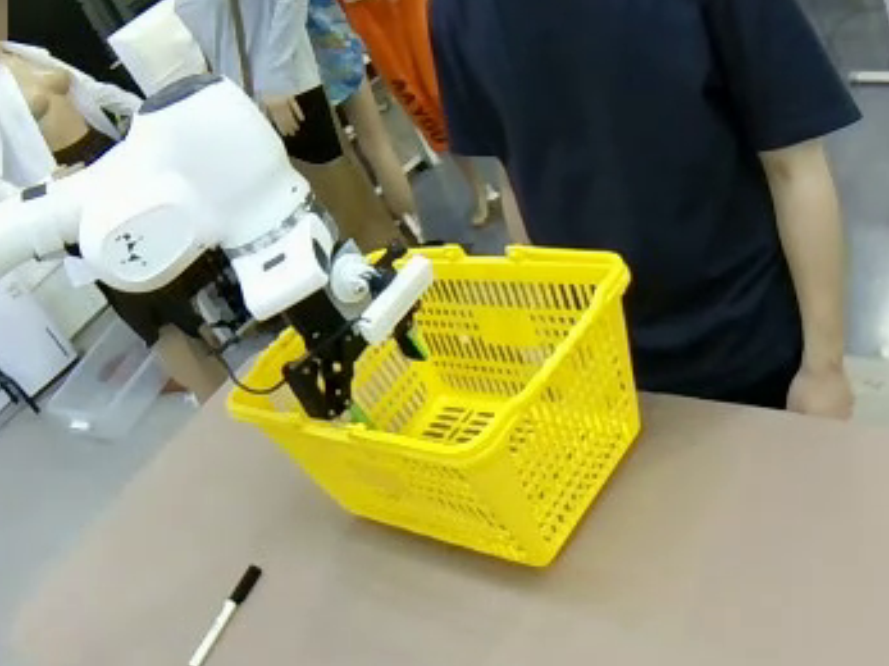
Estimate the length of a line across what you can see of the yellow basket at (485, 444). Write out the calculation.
True size ~ 38.8 cm
Edge pixels: (231, 407), (636, 407)
Apparent size = 636 - 231 = 405 px
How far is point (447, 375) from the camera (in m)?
1.052
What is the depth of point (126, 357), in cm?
362.0
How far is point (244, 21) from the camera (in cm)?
205.0
